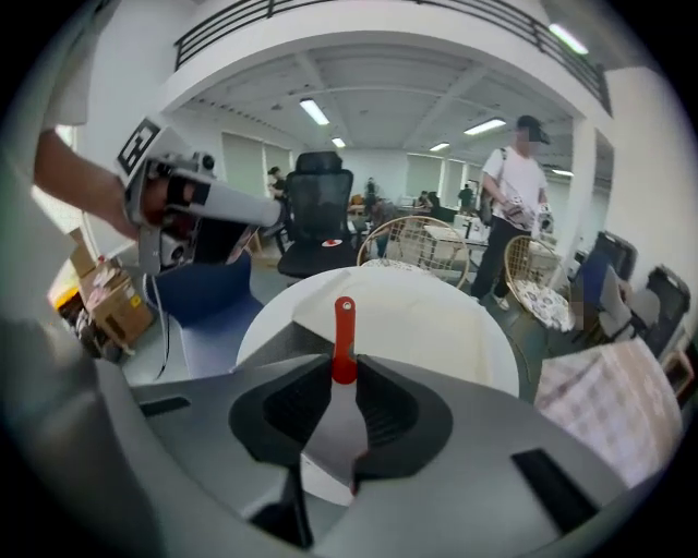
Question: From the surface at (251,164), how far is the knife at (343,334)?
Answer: approximately 4664 millimetres

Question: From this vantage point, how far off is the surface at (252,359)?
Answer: approximately 170 millimetres

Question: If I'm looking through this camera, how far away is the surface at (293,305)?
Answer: approximately 339 millimetres

